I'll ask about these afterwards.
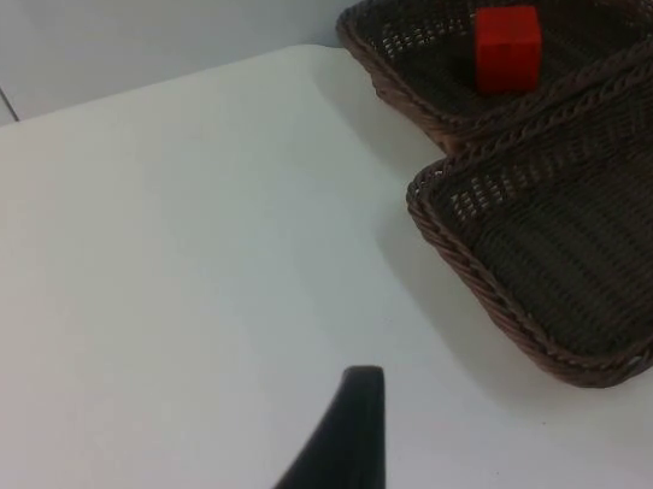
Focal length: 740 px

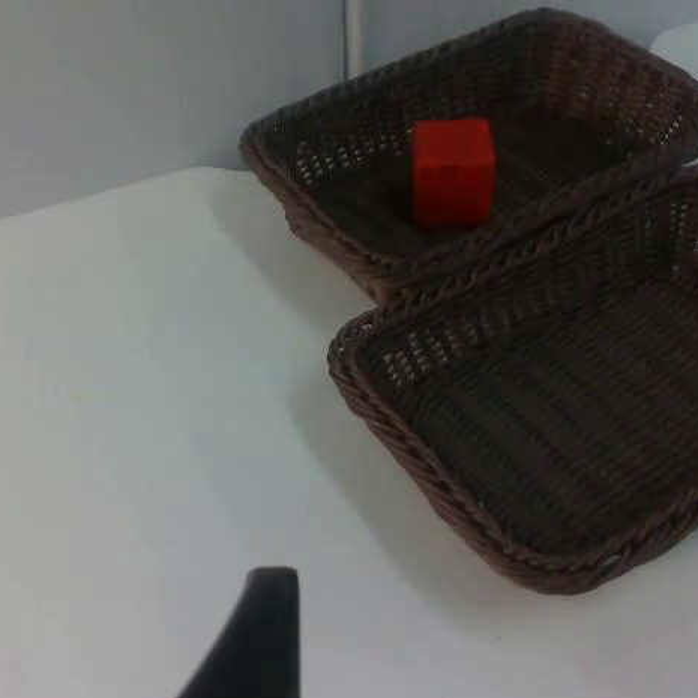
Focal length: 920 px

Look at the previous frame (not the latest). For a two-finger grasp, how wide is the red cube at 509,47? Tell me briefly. Around 0.051 m across.
